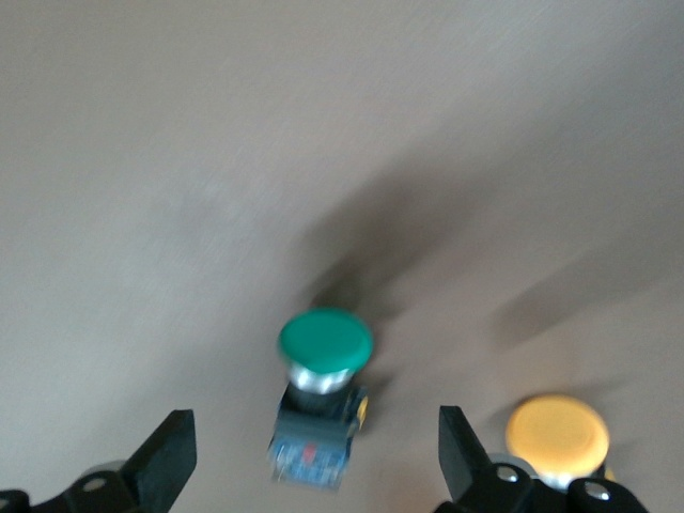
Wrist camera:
### How far away does the green button at (325, 362) sit from the point where this was shot (inches)?
6

### How far away does the spot at (224, 410) sit from the point where this was shot (inches)?
8

### How far away does the spot at (221, 234) sit from the point where this was shot (inches)?
7

### How far away does the spot at (513, 381) sit from the point where this was shot (inches)?
7

### How far away does the spot at (31, 169) sit from the point where this was shot (inches)?
7

